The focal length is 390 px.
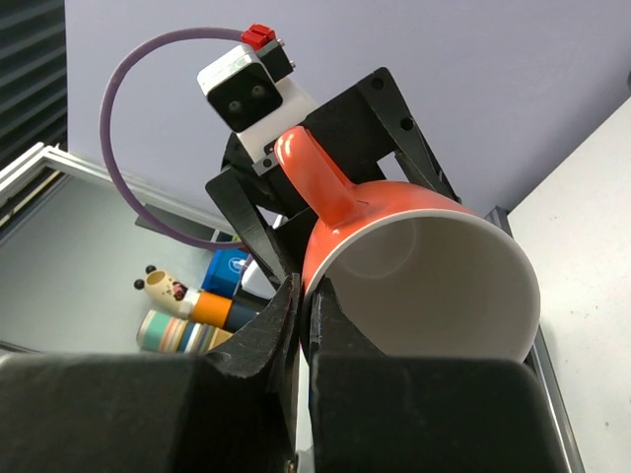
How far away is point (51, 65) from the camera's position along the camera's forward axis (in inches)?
113.96

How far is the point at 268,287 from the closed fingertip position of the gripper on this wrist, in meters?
0.421

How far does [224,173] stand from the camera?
0.820 feet

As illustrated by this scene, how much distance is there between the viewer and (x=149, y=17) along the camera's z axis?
615mm

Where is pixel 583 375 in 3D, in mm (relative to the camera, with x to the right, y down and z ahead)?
(324, 176, 478)

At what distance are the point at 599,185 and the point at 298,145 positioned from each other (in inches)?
23.75

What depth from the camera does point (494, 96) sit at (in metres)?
0.635

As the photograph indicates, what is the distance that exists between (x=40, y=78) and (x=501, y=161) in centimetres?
335.2

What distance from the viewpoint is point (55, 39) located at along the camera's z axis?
284.6 cm

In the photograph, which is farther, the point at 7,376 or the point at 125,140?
the point at 125,140

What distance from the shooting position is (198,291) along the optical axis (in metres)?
2.638

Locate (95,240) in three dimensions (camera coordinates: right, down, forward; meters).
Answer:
(-1.681, 0.046, 2.828)

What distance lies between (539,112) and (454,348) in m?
0.622

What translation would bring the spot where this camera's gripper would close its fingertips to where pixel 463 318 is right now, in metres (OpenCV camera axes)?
(0.066, 0.018, 0.018)

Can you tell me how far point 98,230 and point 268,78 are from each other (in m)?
3.111

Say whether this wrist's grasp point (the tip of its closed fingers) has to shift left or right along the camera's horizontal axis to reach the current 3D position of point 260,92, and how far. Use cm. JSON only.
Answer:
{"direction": "left", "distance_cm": 3.6}

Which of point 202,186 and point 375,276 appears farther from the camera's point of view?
point 202,186

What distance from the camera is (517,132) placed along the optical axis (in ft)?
2.204

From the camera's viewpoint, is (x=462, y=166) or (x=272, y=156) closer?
(x=272, y=156)

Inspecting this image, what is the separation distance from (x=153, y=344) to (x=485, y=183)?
2207mm

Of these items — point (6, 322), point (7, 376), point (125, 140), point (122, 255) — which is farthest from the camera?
point (122, 255)

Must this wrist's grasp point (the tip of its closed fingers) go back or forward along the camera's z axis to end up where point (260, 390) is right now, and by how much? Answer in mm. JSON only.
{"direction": "back", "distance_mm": 104}

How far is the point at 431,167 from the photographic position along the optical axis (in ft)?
0.703

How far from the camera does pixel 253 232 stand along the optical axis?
0.782 feet

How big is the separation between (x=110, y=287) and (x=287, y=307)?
9.753 ft

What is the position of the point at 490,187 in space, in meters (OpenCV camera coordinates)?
(0.328, -0.092, 0.758)

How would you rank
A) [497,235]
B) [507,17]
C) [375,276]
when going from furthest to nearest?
[507,17]
[375,276]
[497,235]
